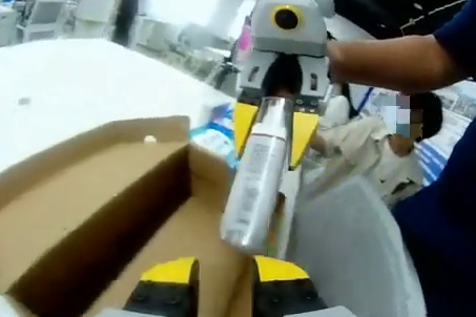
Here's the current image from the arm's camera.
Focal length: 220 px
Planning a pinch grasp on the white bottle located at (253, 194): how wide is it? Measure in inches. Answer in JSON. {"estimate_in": 1.2}
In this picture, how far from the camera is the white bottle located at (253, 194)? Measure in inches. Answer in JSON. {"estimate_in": 5.3}
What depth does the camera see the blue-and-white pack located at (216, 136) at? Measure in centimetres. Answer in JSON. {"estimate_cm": 47.7}
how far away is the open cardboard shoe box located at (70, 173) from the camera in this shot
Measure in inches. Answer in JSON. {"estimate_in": 9.5}
